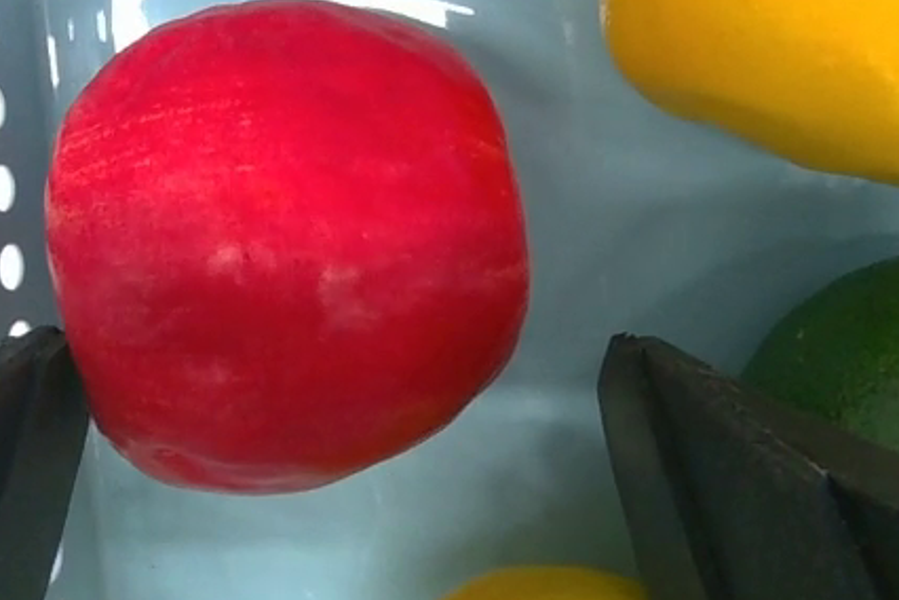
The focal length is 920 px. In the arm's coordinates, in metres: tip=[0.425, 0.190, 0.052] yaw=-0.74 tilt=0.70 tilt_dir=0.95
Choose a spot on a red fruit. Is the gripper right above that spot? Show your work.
Red fruit: at (292, 260)
Spot straight below the gripper: (343, 349)
Gap right in the picture ≈ -0.003 m
Gap up in the picture ≈ 0.022 m
Picture right, in the arm's axes = (cos(yaw), sin(yaw)) = (cos(-0.74), sin(-0.74)) = (0.738, -0.674)
Picture up, in the arm's axes = (-sin(yaw), cos(yaw)) = (0.674, 0.738)
Move = gap right · picture right + gap up · picture up = -0.003 · (0.738, -0.674) + 0.022 · (0.674, 0.738) = (0.013, 0.018) m
New position = tip + move = (0.425, 0.190) + (0.013, 0.018) = (0.438, 0.208) m
Distance to move = √(0.013² + 0.018²) = 0.022 m
Lined up (within 0.02 m)? 0.022 ≥ 0.02, so no
